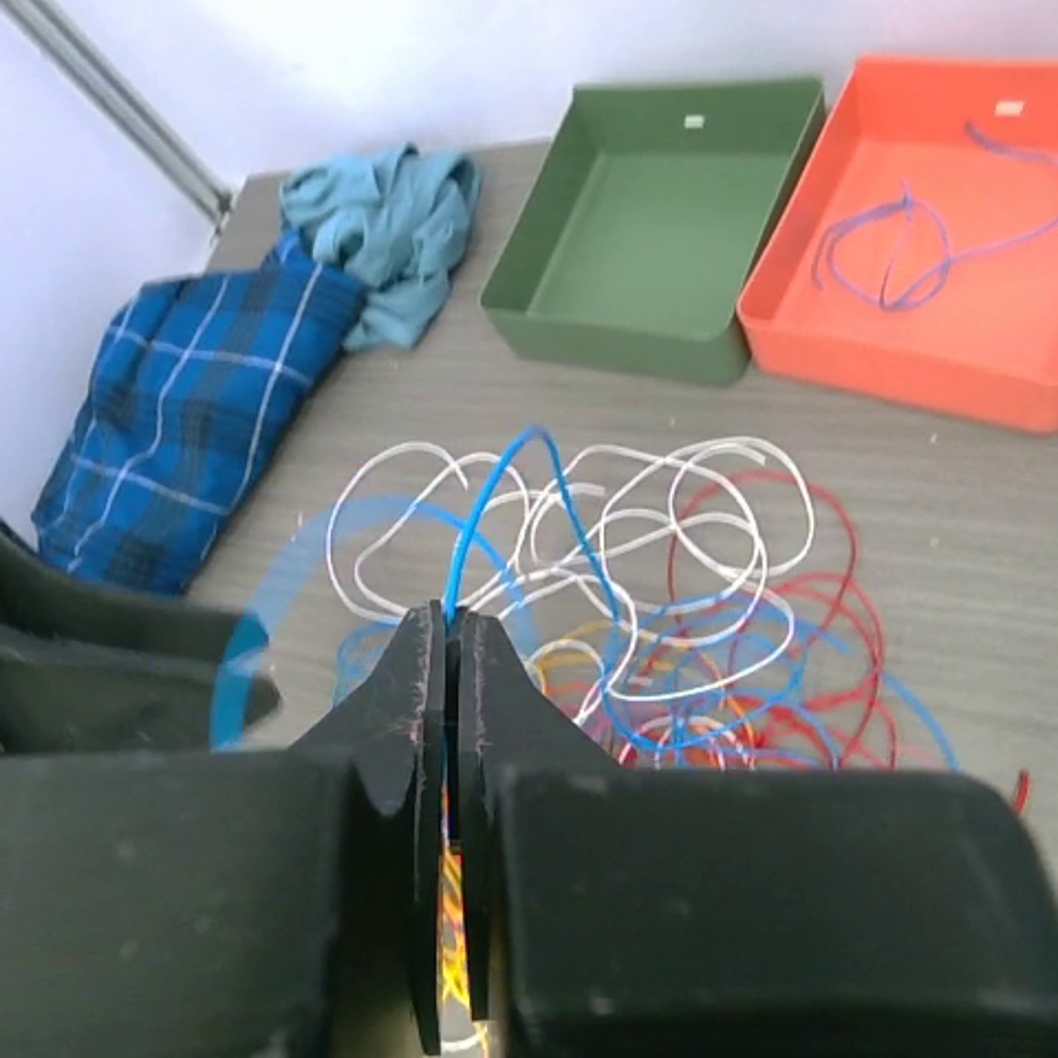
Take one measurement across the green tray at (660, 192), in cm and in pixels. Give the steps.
Real span ~ 20.8 cm
Edges: (603, 366), (689, 86)
Span in the image = sqrt((689 - 603)**2 + (366 - 86)**2) = 293 px
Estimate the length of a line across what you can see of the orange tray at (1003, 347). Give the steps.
Real span ~ 20.6 cm
Edges: (890, 398), (1024, 63)
Span in the image = sqrt((1024 - 890)**2 + (398 - 63)**2) = 361 px
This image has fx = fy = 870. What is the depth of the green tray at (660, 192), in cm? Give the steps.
Distance from the camera = focal length * real span / span in the image = 870 * 20.8 / 293 = 61.8 cm
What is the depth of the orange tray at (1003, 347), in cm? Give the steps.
Distance from the camera = focal length * real span / span in the image = 870 * 20.6 / 361 = 49.6 cm
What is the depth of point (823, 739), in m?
0.452
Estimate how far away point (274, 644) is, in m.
0.638
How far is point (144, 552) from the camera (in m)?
0.656
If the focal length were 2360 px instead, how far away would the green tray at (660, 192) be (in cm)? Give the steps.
Distance from the camera = focal length * real span / span in the image = 2360 * 20.8 / 293 = 167.5 cm
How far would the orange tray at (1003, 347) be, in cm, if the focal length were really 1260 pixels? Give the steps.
Distance from the camera = focal length * real span / span in the image = 1260 * 20.6 / 361 = 71.9 cm
